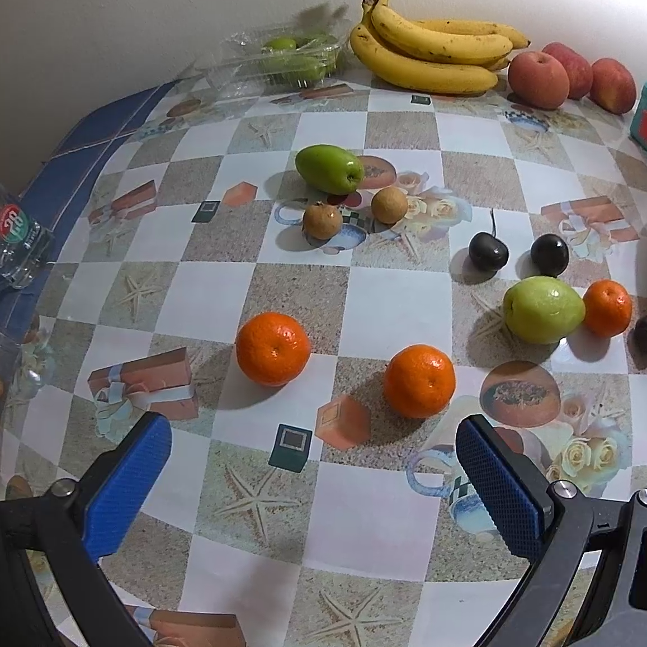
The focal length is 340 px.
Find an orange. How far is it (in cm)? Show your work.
Position in the image: (418, 383)
Endpoints: (419, 344), (419, 418)
Apparent size = 418 - 344 = 74 px
True size ≈ 3.6 cm
Distance from the camera = focal length × true size / apparent size = 340 × 3.6 / 74 = 16.5 cm
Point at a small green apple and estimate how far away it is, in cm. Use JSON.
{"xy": [542, 310], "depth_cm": 15.1}
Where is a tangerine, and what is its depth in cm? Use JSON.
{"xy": [601, 297], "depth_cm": 15.2}
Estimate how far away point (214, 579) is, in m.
0.150
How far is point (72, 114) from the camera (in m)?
0.511
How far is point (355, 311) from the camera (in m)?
0.209
